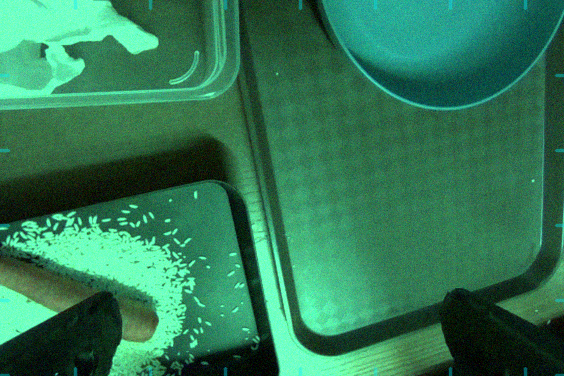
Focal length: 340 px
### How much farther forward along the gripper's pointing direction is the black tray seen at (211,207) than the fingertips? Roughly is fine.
17 centimetres

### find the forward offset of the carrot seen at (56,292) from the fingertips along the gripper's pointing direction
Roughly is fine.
11 centimetres

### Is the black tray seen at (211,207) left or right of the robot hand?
Left

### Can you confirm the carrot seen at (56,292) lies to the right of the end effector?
No

